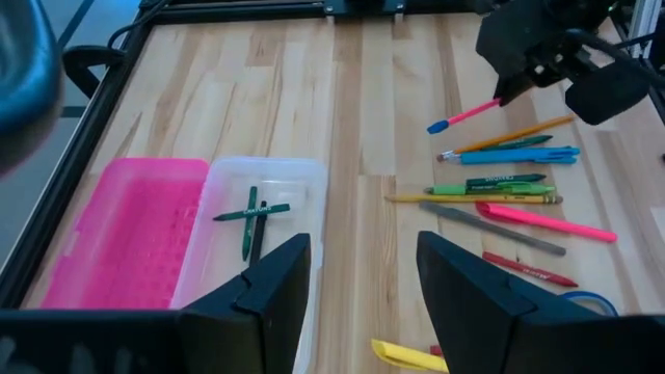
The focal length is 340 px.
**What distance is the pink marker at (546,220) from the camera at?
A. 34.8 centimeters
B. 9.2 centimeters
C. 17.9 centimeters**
A

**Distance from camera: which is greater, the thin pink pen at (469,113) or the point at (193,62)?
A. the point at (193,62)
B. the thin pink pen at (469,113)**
A

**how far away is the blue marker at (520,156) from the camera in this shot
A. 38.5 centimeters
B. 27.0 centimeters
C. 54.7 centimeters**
A

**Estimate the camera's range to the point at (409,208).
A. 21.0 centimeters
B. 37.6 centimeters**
B

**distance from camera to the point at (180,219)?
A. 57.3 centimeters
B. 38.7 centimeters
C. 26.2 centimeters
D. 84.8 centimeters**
B

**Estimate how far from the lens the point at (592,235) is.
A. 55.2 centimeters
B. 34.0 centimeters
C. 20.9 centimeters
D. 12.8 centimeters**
B

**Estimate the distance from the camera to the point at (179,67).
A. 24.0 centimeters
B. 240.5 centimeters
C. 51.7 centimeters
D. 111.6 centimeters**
C

